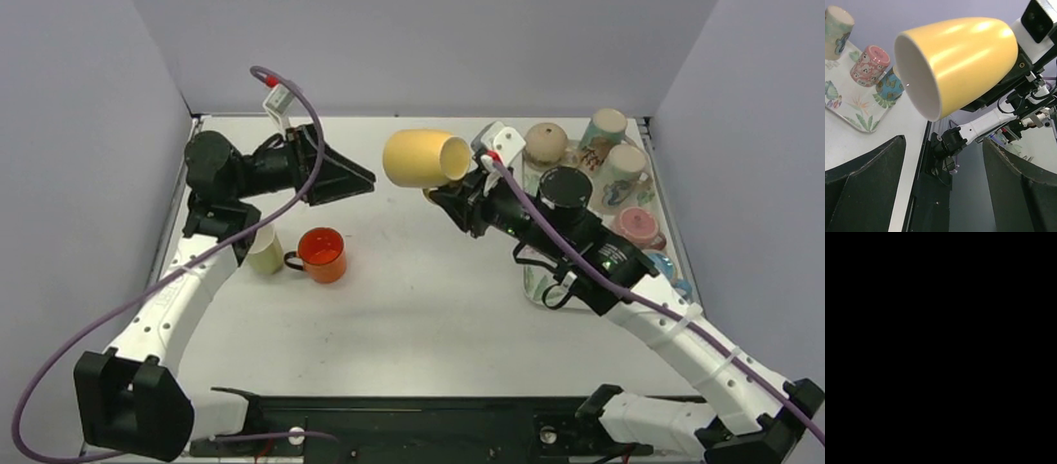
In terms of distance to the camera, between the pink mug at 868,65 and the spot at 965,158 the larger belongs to the spot at 965,158.
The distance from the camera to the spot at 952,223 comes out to 0.597 metres.
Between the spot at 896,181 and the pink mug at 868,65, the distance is 0.552 metres.
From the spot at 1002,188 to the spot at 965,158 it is 0.783 metres.
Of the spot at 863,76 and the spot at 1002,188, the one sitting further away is the spot at 863,76.
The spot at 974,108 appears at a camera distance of 0.270 metres.
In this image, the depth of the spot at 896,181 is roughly 0.128 metres.
